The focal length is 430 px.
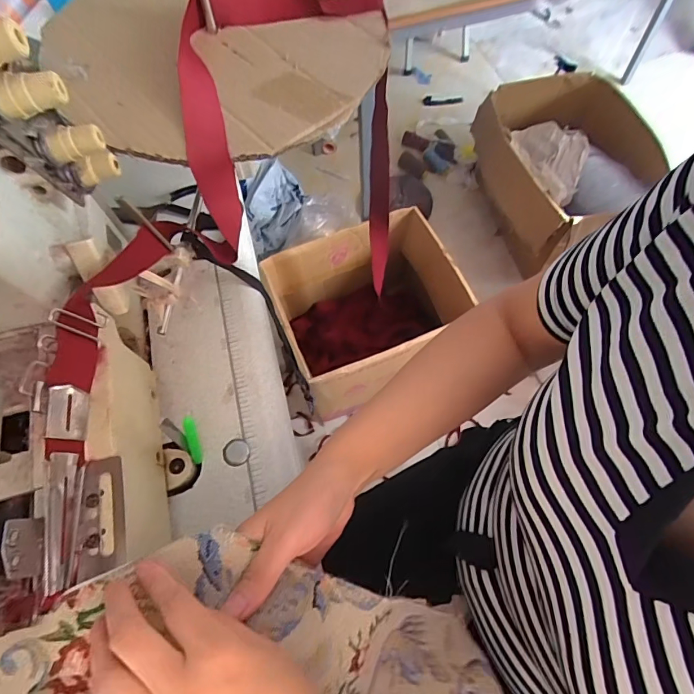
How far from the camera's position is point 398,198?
1376mm

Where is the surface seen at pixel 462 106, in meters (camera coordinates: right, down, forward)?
(0.385, -0.797, 1.442)

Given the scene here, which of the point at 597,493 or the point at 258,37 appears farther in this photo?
the point at 258,37

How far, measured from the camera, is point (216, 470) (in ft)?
1.290

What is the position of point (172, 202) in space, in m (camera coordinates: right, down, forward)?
(-0.209, -0.172, 0.519)

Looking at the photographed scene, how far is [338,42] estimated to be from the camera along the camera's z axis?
419mm

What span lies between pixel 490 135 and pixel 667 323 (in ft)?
4.012

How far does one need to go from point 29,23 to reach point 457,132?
116.5cm

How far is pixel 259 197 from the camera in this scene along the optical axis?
1.209 meters

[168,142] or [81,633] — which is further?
[168,142]

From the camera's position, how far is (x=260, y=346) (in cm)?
44.9

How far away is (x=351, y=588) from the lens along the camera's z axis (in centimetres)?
28.2

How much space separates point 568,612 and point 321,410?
31.04 inches

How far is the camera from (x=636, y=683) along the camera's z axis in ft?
0.644

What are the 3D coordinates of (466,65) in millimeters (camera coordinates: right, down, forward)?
(411, -965, 1488)

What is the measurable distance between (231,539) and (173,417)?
167mm

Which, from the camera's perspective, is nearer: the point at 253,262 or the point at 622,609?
the point at 622,609

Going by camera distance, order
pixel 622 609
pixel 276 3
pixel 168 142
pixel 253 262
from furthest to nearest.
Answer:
pixel 253 262 > pixel 276 3 > pixel 168 142 > pixel 622 609

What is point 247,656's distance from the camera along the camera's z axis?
21.6 cm

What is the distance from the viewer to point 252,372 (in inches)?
17.03

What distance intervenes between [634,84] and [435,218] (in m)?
0.879

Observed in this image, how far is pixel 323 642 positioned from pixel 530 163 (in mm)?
1214

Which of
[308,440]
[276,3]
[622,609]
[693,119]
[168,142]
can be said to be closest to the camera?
[622,609]
